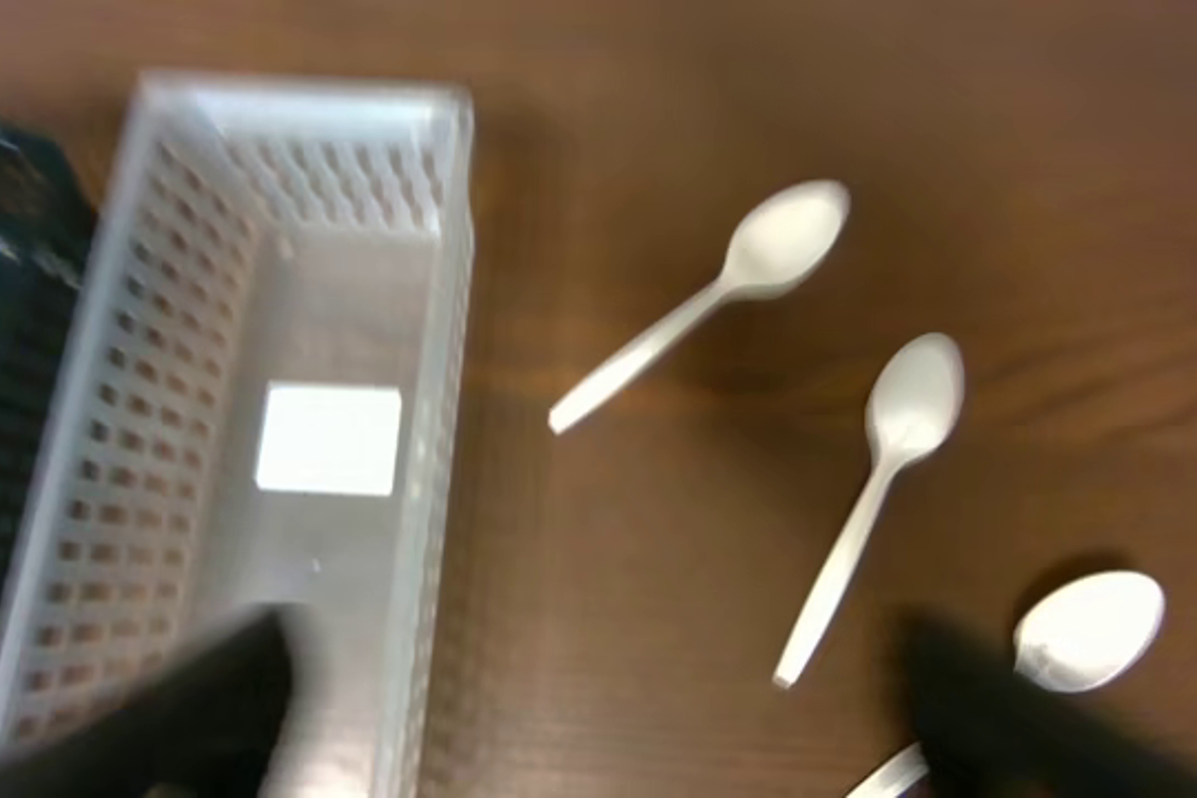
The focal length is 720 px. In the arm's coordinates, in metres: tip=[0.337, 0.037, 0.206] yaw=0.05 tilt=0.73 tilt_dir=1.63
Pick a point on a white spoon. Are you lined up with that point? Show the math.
White spoon: at (1087, 632)
Where the gripper would land, going straight down: (583, 630)
Error right in the image ~ 0.208 m
Error up in the image ~ 0.000 m
Image right, in the arm's axes = (cos(yaw), sin(yaw)) = (cos(0.05), sin(0.05)) = (0.999, 0.050)
Image up, in the arm's axes = (-sin(yaw), cos(yaw)) = (-0.050, 0.999)
Move = error right * image right + error up * image up = 0.208 * (0.999, 0.050) + 0.000 * (-0.050, 0.999) = (0.208, 0.010) m
Target = tip + move = (0.337, 0.037) + (0.208, 0.010) = (0.545, 0.047) m
Length of the move = sqrt(0.208**2 + 0.010**2) = 0.208 m
Lined up (within 0.02 m)? 0.208 >= 0.02, so no
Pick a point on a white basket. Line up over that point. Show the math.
White basket: at (280, 262)
Where the gripper would land, going straight down: (583, 630)
Error right in the image ~ -0.146 m
Error up in the image ~ 0.165 m
Image right, in the arm's axes = (cos(yaw), sin(yaw)) = (cos(0.05), sin(0.05)) = (0.999, 0.050)
Image up, in the arm's axes = (-sin(yaw), cos(yaw)) = (-0.050, 0.999)
Move = error right * image right + error up * image up = -0.146 * (0.999, 0.050) + 0.165 * (-0.050, 0.999) = (-0.154, 0.158) m
Target = tip + move = (0.337, 0.037) + (-0.154, 0.158) = (0.183, 0.195) m
Length of the move = sqrt((-0.154)**2 + 0.158**2) = 0.221 m
Lined up already (within 0.02 m)? 0.221 >= 0.02, so no
